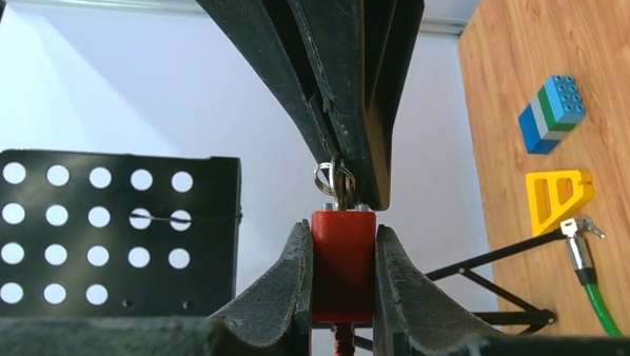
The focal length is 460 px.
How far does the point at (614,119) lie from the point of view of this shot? The range from the camera to the point at (614,119) is 49.7 centimeters.
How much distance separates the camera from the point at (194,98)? In camera coordinates, the point at (194,98) has a depth of 90.9 centimeters.
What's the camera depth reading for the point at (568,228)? The point at (568,228) appears at a camera distance of 54.6 centimeters.
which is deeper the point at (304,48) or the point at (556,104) Of the point at (304,48) and the point at (556,104), the one sitting further away is the point at (556,104).
